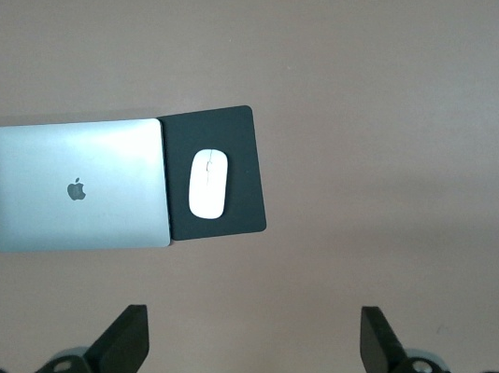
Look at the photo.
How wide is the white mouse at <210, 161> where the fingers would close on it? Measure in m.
0.059
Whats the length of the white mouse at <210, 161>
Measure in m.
0.113
